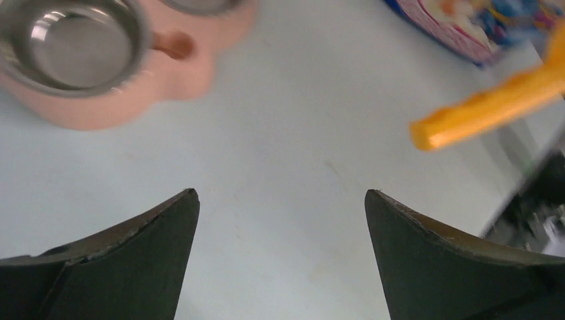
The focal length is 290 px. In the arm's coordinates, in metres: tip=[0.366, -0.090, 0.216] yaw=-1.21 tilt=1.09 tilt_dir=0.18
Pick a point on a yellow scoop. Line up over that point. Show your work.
Yellow scoop: at (499, 105)
Where the gripper would land: (223, 205)
Offset right in the image ≈ 0.148 m
Offset up in the image ≈ 0.062 m
Image right, in the arm's axes = (cos(yaw), sin(yaw)) = (cos(-1.21), sin(-1.21)) = (0.353, -0.936)
Image up, in the arm's axes = (-sin(yaw), cos(yaw)) = (0.936, 0.353)
Move = offset right × image right + offset up × image up = 0.148 × (0.353, -0.936) + 0.062 × (0.936, 0.353) = (0.110, -0.117) m
Goal = tip + move = (0.366, -0.090) + (0.110, -0.117) = (0.476, -0.207) m
Length of the move = √(0.110² + (-0.117)²) = 0.161 m
Lined up already (within 0.02 m)? 0.161 ≥ 0.02, so no
